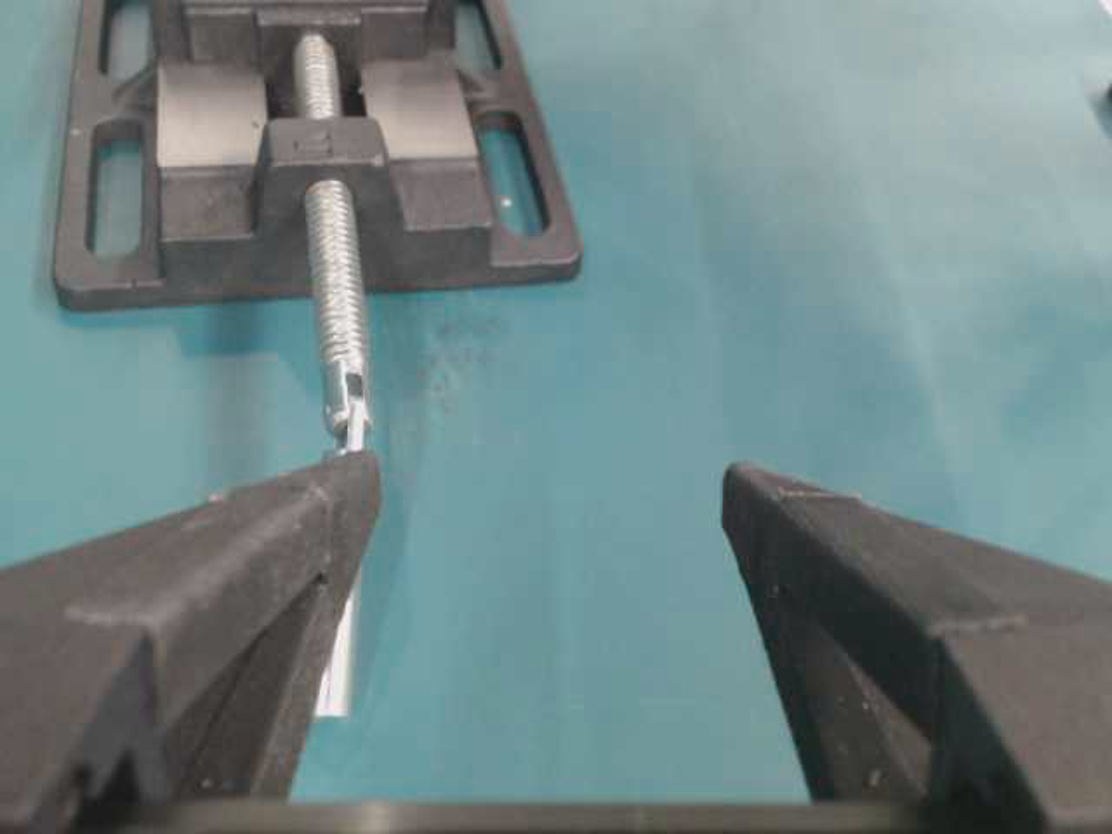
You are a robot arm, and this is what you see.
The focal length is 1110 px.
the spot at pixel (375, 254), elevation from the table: 1.7 centimetres.
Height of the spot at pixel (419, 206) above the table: 2.7 centimetres.
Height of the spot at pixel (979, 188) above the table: 0.0 centimetres.
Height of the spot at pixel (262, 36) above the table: 4.3 centimetres.
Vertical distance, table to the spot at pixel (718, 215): 0.0 centimetres.
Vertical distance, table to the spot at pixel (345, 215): 4.4 centimetres.
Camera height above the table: 26.9 centimetres.
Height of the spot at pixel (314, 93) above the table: 4.0 centimetres.
